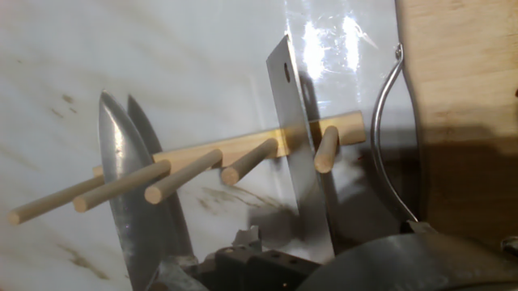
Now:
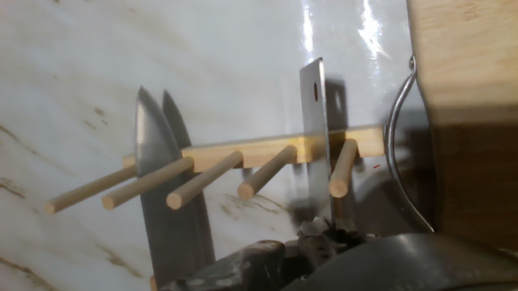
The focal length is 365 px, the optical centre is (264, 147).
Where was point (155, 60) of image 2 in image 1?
[131, 44]
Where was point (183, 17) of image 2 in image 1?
[163, 0]
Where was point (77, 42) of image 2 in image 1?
[45, 24]
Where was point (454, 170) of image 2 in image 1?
[439, 159]
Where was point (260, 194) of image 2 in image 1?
[240, 187]
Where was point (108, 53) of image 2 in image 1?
[79, 36]
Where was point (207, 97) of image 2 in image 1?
[187, 85]
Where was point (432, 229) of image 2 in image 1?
[416, 220]
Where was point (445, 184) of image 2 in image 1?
[430, 173]
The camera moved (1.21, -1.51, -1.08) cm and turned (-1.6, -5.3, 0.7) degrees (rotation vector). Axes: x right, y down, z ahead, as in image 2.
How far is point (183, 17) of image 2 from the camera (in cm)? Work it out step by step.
Same point in image 1: (163, 0)
Lens distortion: small
Without the rotation = (163, 0) rotated by (1.6, 5.3, -0.7) degrees = (196, -8)
Shift in y = -8 - 17 = -25 px
Pixels from centre = -8 - 147 = -155 px
Depth = (focal length · move down - pixels from centre · move ahead) / shift = (365 · (-1.51) - (-155) · (-1.08)) / (-25) = (-551.15 - 167.4) / (-25) = -718.55 / (-25) = 28.7 cm
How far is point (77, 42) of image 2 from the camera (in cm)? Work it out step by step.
Same point in image 1: (45, 24)
Lens distortion: small
Without the rotation = (45, 24) rotated by (1.6, 5.3, -0.7) degrees = (85, 21)
Shift in y = 21 - 42 = -21 px
Pixels from centre = 21 - 147 = -126 px
Depth = (focal length · move down - pixels from centre · move ahead) / shift = (365 · (-1.51) - (-126) · (-1.08)) / (-21) = (-551.15 - 136.08) / (-21) = -687.23 / (-21) = 32.7 cm
